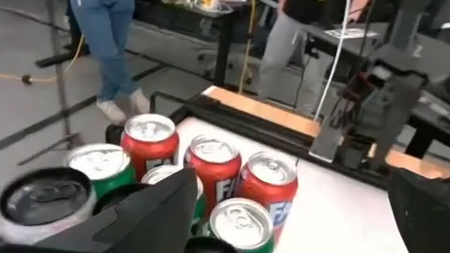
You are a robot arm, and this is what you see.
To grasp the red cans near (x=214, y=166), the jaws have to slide left.
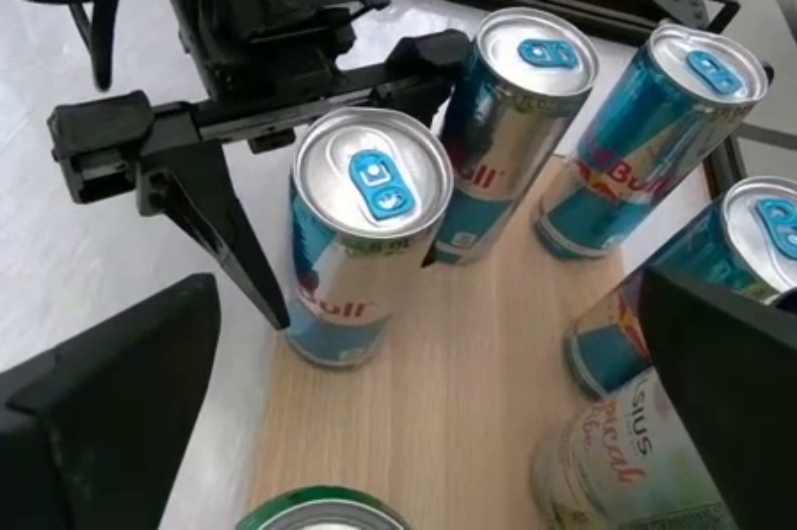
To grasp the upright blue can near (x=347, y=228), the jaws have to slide left.
